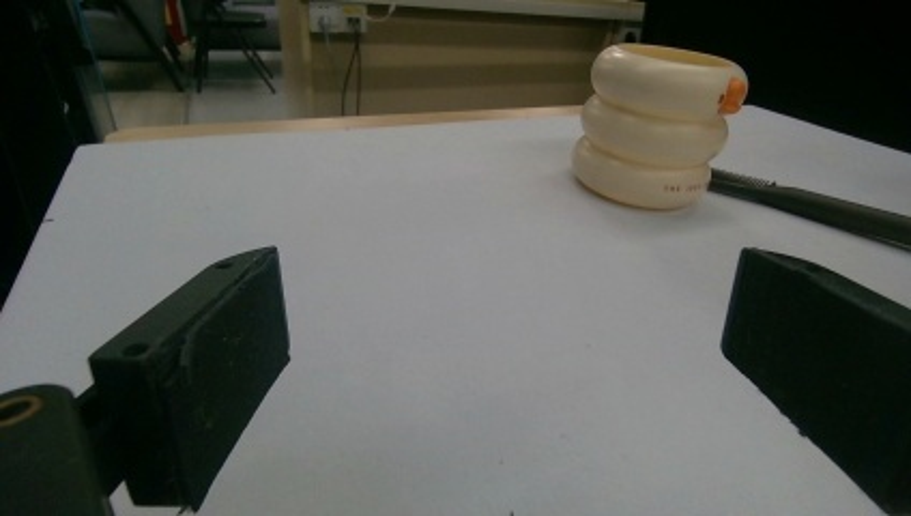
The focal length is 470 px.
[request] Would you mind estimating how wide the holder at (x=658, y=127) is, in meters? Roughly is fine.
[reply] About 0.09 m.
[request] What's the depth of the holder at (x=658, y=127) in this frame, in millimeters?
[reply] The holder at (x=658, y=127) sits about 293 mm away.
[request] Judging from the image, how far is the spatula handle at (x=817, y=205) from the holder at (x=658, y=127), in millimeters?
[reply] ~147 mm
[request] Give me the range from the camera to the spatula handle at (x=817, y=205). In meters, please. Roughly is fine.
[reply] I'd estimate 0.33 m.
